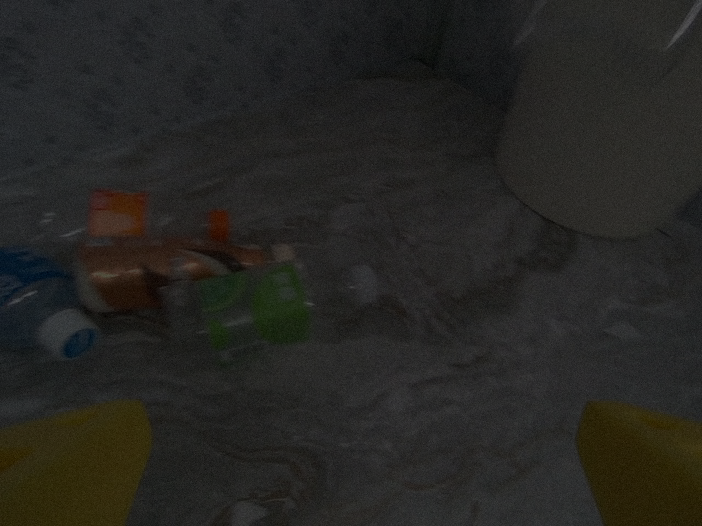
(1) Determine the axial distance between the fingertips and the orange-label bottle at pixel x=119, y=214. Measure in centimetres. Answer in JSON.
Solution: {"answer_cm": 26.7}
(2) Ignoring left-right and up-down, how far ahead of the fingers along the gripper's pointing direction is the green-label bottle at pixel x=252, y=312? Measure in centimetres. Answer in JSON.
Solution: {"answer_cm": 18.8}
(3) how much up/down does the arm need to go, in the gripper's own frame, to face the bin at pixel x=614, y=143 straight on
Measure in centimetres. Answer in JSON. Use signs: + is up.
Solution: {"up_cm": 0.2}
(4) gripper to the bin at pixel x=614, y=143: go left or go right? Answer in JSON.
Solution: {"answer": "right"}
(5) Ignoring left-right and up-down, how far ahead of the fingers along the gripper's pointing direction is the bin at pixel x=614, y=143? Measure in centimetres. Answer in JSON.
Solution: {"answer_cm": 34.2}
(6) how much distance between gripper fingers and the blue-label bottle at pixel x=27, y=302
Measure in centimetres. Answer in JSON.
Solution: {"answer_cm": 30.1}
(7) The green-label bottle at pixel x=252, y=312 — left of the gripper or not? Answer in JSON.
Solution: {"answer": true}
